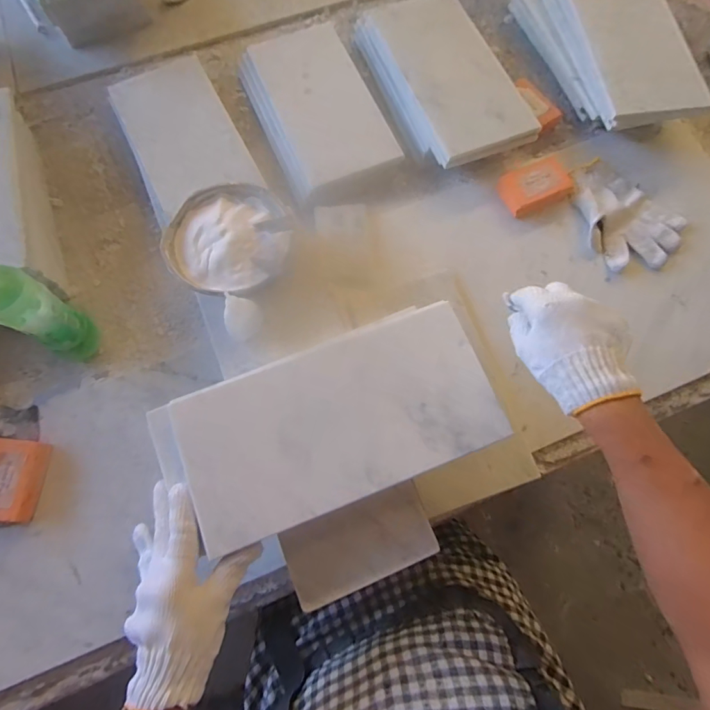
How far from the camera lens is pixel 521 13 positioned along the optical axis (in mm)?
776

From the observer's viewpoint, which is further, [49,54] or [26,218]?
[49,54]

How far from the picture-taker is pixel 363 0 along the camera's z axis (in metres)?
0.798

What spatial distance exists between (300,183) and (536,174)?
357mm

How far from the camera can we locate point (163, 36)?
768 mm

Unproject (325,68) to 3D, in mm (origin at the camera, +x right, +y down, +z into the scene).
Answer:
(-46, -446, 677)

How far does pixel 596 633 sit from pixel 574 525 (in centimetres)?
29.2

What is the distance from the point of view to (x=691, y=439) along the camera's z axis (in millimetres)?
1445

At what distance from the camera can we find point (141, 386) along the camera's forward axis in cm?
59.0

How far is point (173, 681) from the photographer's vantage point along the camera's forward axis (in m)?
0.346

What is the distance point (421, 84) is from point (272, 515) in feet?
2.153

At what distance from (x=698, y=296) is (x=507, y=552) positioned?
1039 mm

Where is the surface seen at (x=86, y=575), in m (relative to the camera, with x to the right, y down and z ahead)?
(-0.317, 0.261, 0.514)

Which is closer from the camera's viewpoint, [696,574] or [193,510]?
[696,574]

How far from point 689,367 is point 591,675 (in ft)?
3.728

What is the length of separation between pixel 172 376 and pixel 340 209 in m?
0.340

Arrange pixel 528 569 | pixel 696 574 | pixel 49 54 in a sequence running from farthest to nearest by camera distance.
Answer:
pixel 528 569
pixel 49 54
pixel 696 574

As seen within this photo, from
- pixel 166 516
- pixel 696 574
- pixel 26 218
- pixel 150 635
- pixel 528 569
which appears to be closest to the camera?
pixel 696 574

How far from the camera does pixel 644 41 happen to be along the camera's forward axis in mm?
656

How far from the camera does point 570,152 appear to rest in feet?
2.315

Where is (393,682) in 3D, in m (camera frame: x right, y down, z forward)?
(0.038, 0.320, 0.426)

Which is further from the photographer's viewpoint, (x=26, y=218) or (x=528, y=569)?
(x=528, y=569)

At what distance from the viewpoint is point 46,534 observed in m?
0.528
